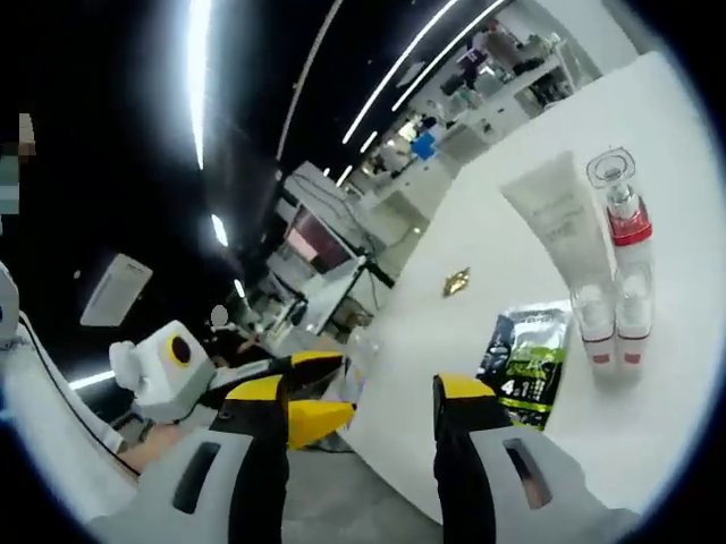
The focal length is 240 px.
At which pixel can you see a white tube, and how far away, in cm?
[556,215], 11.4 cm

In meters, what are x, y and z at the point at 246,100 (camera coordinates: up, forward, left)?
(2.093, 2.121, 1.367)

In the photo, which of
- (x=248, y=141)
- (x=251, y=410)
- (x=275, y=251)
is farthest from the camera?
(x=275, y=251)

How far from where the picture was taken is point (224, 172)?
0.63 meters

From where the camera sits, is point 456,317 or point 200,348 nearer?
point 200,348

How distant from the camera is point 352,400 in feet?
0.46

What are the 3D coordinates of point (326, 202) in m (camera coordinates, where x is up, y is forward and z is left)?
(1.327, 4.373, 0.630)

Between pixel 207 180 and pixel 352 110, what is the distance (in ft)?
15.88

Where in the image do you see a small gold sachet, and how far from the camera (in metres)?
(456, 282), 0.462 metres

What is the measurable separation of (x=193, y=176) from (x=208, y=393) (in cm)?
316.8

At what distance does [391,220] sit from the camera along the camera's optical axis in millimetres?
3678

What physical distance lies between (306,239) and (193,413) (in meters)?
0.72

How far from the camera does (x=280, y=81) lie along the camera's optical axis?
86.23 inches

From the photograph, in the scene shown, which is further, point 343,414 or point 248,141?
point 248,141

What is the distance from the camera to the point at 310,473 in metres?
0.26

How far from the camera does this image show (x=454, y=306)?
16.35 inches

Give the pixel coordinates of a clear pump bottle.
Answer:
(619,204)

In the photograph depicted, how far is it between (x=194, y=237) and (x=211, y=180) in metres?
3.15

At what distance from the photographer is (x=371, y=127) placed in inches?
187.07

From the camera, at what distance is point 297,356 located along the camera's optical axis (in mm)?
197
